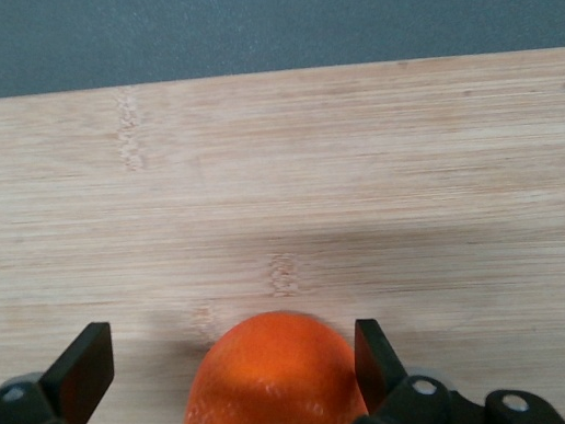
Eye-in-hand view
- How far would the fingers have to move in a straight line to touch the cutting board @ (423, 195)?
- 9.5 cm
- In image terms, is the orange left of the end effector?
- No
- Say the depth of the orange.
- 14.2 cm
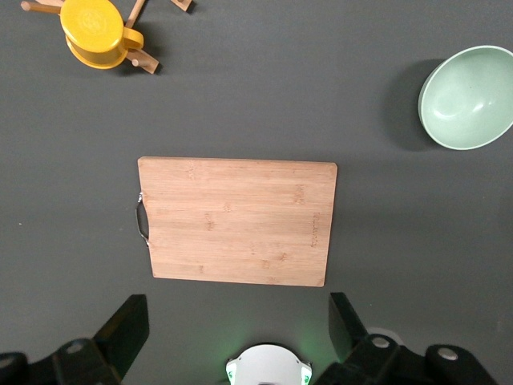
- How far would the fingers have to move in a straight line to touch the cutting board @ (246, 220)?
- 38.3 cm
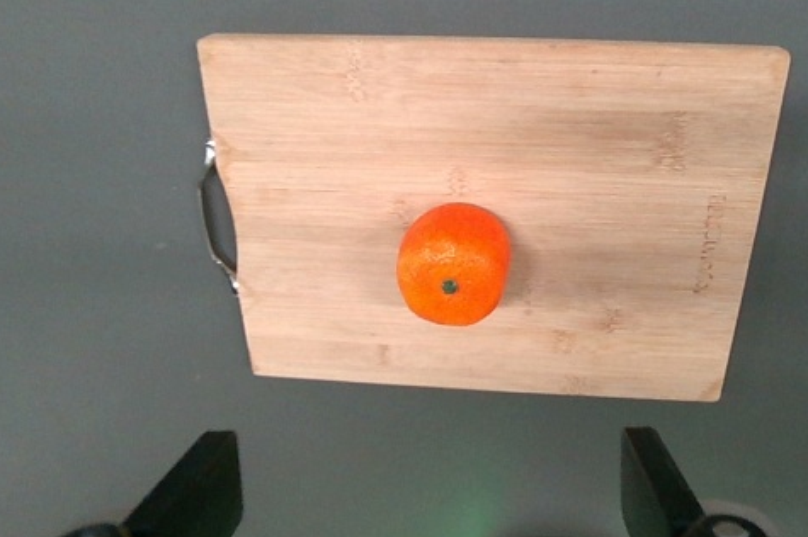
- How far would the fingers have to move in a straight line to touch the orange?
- 20.7 cm
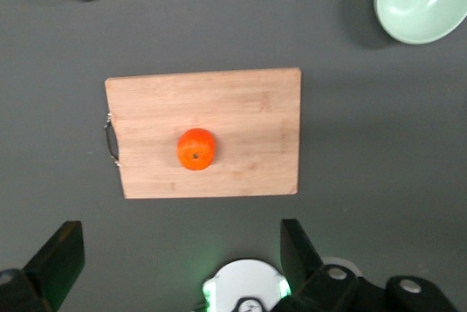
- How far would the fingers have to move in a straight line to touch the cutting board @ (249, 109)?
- 43.4 cm
